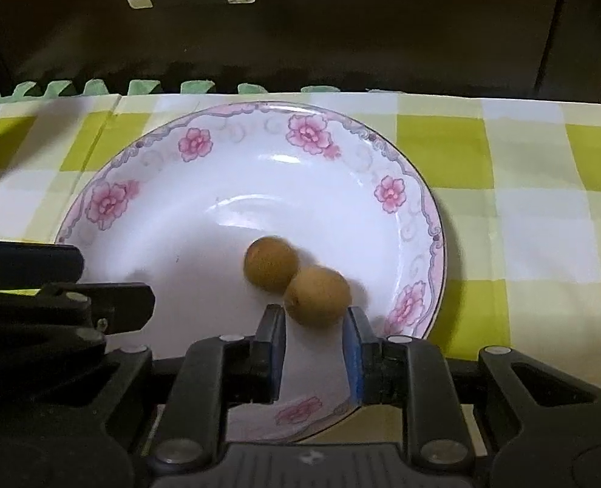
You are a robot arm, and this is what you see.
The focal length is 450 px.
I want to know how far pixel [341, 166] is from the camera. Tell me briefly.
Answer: Somewhere near 23.3 cm.
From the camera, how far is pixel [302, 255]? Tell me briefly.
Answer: About 21.8 cm.
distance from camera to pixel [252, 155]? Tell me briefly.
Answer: Estimated at 24.8 cm.
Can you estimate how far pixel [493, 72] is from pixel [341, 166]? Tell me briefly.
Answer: approx 12.6 cm
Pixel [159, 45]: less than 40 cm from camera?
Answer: Yes
